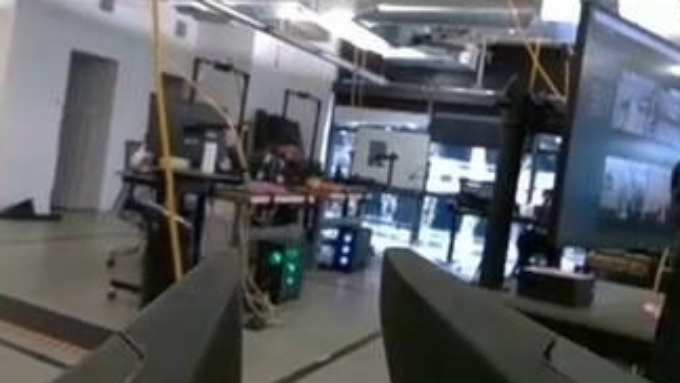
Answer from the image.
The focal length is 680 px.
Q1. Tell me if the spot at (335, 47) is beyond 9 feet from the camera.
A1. yes

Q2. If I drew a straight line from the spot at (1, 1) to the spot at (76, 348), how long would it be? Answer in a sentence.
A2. distance from the spot at (1, 1) to the spot at (76, 348) is roughly 13.5 feet

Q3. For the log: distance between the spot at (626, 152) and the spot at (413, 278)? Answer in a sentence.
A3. The distance from the spot at (626, 152) to the spot at (413, 278) is 4.6 feet.

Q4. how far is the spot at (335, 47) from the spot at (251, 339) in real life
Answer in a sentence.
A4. The 3D distance between the spot at (251, 339) and the spot at (335, 47) comes to 9.3 feet.

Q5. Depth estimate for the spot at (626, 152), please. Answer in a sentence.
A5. Along the camera's viewing axis, the spot at (626, 152) is 4.5 feet out.

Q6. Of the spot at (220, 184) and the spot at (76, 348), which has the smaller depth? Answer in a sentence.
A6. Comparing how far the spot at (220, 184) and the spot at (76, 348) are from the camera, the nearer is the spot at (76, 348).

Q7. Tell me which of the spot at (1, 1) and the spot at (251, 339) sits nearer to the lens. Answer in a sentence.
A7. Of the spot at (1, 1) and the spot at (251, 339), the shallower in depth is the spot at (251, 339).

